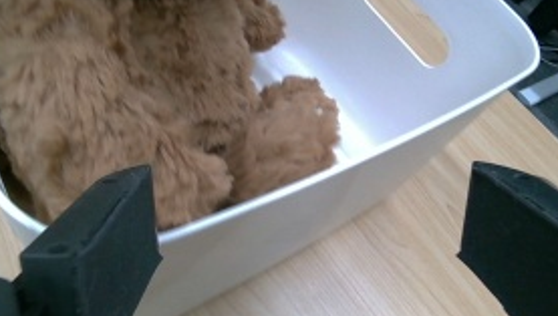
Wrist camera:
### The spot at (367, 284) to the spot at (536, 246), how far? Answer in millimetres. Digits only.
226

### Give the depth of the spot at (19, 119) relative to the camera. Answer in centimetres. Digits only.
13.5

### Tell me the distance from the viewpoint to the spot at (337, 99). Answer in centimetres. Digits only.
35.4

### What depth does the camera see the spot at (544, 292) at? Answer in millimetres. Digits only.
72

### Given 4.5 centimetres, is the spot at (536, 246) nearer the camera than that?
No

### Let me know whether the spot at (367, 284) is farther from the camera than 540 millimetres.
No

